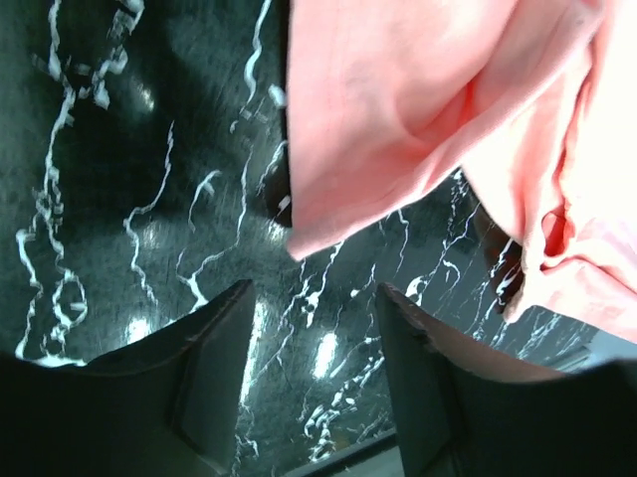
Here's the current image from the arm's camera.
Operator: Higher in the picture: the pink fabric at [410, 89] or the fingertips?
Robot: the pink fabric at [410, 89]
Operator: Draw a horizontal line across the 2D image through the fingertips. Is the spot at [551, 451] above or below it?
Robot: below
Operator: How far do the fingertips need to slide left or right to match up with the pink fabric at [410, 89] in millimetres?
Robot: right by 40mm
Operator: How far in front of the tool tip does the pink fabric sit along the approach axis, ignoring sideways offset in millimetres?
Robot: approx. 76mm
